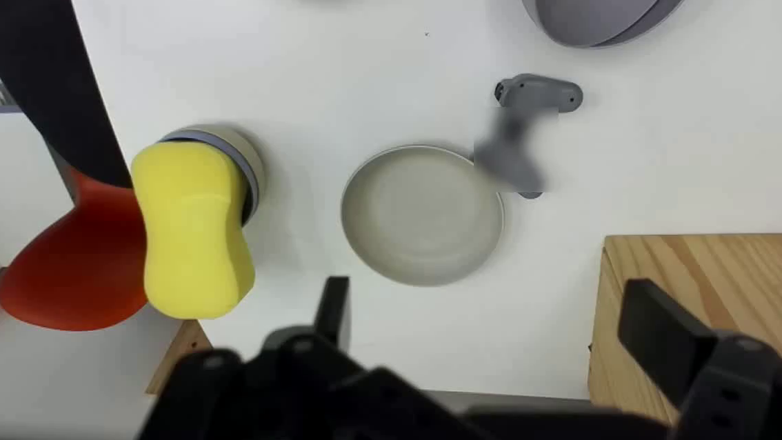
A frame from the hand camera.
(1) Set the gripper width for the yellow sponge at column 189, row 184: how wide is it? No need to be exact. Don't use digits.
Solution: Four inches.
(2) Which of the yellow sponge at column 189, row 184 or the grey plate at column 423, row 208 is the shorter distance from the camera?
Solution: The yellow sponge.
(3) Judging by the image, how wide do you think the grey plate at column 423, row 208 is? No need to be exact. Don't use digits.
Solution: Nine inches.
